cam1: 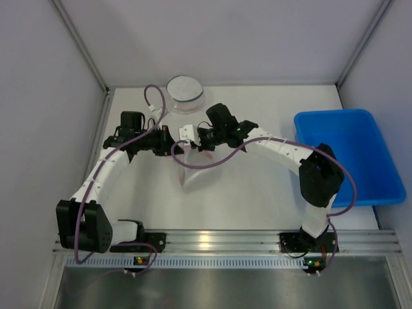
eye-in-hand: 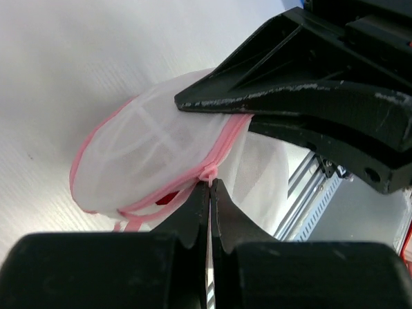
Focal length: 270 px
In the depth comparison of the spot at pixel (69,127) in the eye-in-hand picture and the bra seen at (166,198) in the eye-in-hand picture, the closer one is the bra seen at (166,198) in the eye-in-hand picture.
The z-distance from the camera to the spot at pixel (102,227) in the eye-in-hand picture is 11.2 in.
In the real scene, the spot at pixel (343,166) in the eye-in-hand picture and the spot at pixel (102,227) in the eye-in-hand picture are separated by 9.6 in, point to point.
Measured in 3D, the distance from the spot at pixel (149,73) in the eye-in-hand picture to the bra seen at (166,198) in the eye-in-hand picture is 8.2 in.
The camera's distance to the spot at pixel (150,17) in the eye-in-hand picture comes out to 12.2 in.
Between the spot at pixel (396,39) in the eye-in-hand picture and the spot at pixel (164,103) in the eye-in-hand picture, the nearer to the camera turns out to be the spot at pixel (396,39) in the eye-in-hand picture.
